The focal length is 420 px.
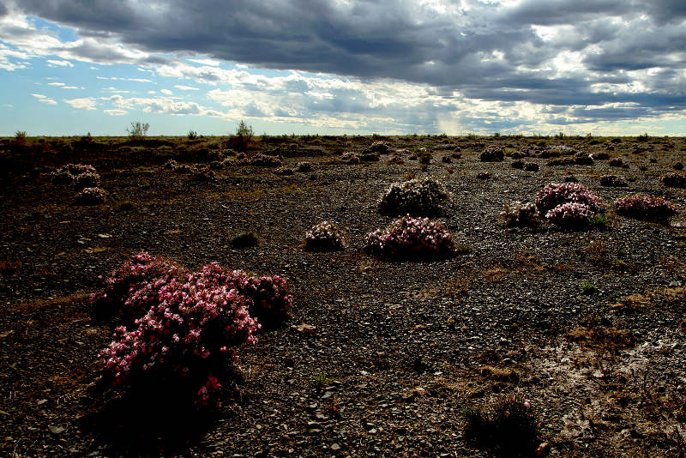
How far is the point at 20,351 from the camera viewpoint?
707cm

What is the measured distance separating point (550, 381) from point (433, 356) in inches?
72.5

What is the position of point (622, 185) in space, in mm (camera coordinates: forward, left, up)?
(21859, -14627, 2269)

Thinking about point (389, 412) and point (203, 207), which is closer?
point (389, 412)

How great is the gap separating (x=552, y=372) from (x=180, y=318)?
19.2 feet

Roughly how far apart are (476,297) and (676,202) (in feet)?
44.9

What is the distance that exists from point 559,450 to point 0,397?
7491mm

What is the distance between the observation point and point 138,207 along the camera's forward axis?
748 inches

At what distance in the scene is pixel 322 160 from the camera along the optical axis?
1478 inches

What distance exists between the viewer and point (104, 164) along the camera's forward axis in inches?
1270

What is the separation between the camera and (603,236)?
42.9 ft

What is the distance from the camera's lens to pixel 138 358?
5.79m

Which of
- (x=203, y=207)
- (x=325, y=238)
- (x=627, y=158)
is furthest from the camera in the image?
(x=627, y=158)

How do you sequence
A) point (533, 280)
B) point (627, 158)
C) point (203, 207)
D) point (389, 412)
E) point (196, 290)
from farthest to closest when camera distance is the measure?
point (627, 158) → point (203, 207) → point (533, 280) → point (196, 290) → point (389, 412)

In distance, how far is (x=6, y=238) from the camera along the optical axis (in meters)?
14.1

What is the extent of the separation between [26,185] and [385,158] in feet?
89.3

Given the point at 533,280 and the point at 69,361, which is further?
the point at 533,280

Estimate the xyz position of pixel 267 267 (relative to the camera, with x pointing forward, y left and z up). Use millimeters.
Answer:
(12055, 2168, -1103)

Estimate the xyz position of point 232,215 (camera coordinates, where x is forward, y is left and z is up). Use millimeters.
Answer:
(17938, 4738, 572)

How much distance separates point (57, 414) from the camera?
5.59 meters

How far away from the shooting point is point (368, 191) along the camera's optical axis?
22594 mm

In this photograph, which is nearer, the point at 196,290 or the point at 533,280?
the point at 196,290

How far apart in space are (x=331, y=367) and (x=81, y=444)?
143 inches
